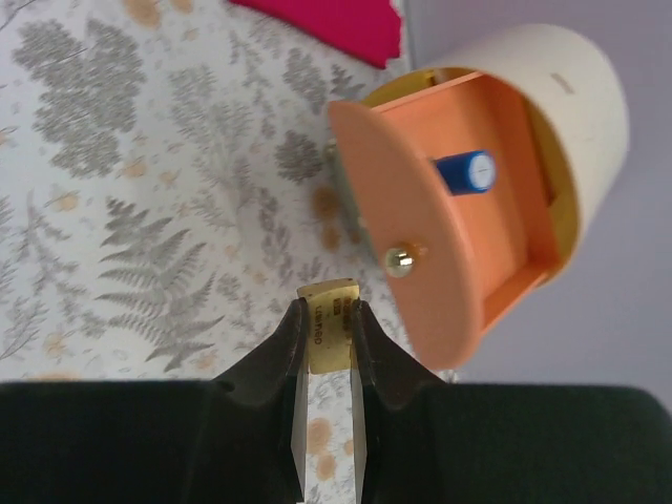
Input: Does the spot at x=212, y=287 or the tiny tan block @ x=328, y=334 sit farther from the camera?
Output: spot at x=212, y=287
Input: What is the depth value of the spot at x=365, y=339 in m? Number only.
Output: 0.103
Input: How far apart are the spot at x=413, y=79 and the tiny tan block @ x=328, y=334 in real space, point to point in m? Number only.
Output: 0.265
Input: How far is the spot at x=624, y=311 from me, looking through this camera in m? Number only.
Output: 0.454
Input: Which is closer to the camera if you compare the spot at x=67, y=63 and the spot at x=342, y=81?
Output: spot at x=67, y=63
Input: Find the depth of the spot at x=571, y=172. (in m) Number only.
Output: 0.305
